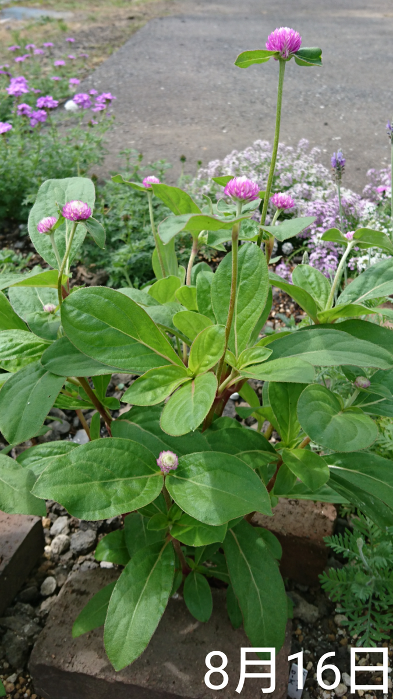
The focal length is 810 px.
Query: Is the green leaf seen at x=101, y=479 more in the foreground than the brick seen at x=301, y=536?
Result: yes
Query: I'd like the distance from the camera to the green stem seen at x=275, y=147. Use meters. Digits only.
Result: 0.558
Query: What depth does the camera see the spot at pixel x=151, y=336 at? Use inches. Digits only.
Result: 22.6
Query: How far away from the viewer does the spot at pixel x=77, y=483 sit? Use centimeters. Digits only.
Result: 53.5
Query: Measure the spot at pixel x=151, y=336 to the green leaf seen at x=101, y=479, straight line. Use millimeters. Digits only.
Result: 106
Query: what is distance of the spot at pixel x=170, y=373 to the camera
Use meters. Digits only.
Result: 0.570
